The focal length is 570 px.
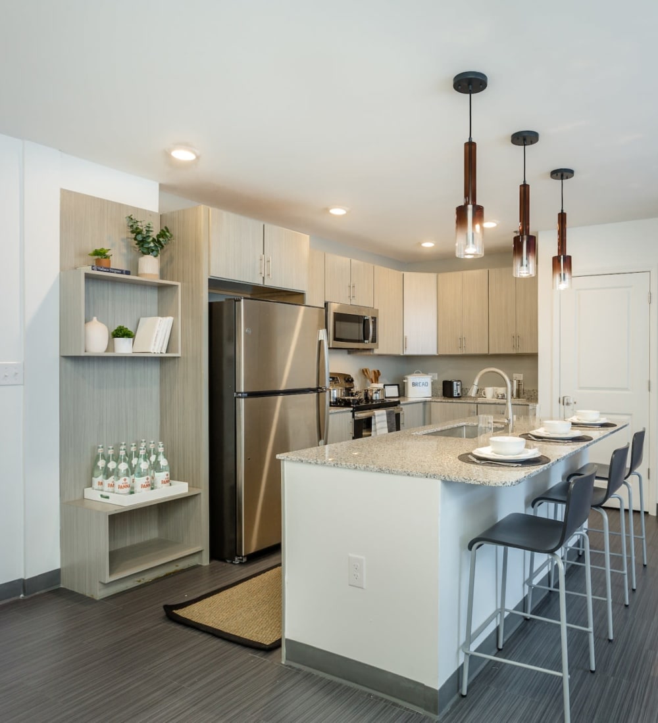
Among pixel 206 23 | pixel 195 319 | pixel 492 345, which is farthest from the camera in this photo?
pixel 492 345

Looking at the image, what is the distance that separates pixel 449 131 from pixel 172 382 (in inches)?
89.5

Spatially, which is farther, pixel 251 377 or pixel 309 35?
pixel 251 377

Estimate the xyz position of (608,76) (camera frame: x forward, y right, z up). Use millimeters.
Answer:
(2371, 1167, 1189)

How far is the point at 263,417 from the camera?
371 centimetres

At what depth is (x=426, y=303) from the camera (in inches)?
246

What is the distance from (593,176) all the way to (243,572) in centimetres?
334

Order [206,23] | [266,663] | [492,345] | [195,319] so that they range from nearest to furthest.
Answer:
[206,23], [266,663], [195,319], [492,345]

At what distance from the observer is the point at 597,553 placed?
11.4 ft

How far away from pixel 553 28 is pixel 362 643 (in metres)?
2.38

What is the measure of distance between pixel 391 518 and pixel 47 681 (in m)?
1.53

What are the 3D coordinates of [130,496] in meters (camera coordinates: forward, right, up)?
(3.20, -1.12, -0.76)

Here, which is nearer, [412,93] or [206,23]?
[206,23]

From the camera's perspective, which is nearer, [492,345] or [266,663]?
[266,663]

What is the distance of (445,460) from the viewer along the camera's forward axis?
88.6 inches

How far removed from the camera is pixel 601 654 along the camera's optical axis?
8.00ft

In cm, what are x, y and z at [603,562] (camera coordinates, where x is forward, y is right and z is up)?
(360, 174, -128)

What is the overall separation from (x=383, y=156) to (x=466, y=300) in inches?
118

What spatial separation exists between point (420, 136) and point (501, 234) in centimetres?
260

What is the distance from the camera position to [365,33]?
208 centimetres

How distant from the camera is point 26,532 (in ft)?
10.2

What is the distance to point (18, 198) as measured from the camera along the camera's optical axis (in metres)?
3.08

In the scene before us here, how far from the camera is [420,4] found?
1.90 metres
